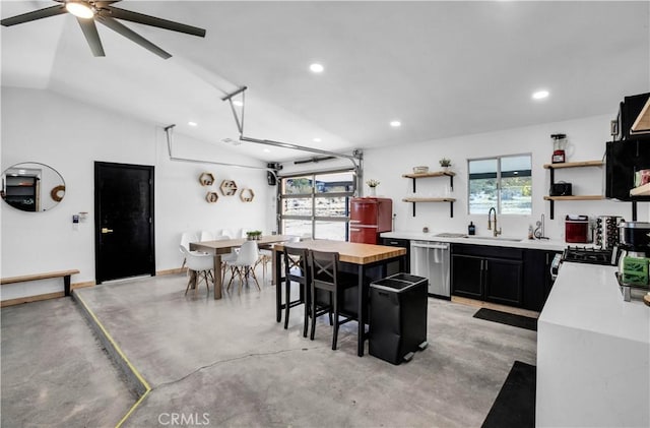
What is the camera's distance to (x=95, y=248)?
530 centimetres

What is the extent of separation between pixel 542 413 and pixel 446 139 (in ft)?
14.0

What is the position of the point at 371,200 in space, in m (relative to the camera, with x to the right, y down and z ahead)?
(0.76, -0.22, 5.05)

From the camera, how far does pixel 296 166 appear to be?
24.8 feet

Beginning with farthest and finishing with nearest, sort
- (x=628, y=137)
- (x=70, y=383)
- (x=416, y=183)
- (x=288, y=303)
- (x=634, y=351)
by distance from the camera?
1. (x=416, y=183)
2. (x=288, y=303)
3. (x=70, y=383)
4. (x=628, y=137)
5. (x=634, y=351)

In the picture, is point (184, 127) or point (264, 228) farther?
point (264, 228)

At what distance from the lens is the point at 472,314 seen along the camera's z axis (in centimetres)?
376

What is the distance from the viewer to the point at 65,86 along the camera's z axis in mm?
4633

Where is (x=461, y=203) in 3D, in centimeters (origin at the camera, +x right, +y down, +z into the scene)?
(214, -16, 477)

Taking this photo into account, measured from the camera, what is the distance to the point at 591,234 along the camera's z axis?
362 centimetres

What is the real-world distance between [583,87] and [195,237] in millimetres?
6476

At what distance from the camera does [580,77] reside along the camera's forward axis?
291 centimetres

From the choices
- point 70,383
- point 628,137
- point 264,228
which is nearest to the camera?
point 628,137

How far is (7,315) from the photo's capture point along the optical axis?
4043 mm

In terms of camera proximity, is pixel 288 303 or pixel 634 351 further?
pixel 288 303

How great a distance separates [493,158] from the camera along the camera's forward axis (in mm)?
4473

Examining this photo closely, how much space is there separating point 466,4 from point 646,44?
1.47 meters

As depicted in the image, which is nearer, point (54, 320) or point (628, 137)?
point (628, 137)

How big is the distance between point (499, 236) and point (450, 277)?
0.94 meters

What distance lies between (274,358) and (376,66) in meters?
2.95

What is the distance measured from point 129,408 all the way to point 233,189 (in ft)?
17.9

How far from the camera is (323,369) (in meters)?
2.50

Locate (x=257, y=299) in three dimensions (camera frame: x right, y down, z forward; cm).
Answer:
(-99, 125, 446)
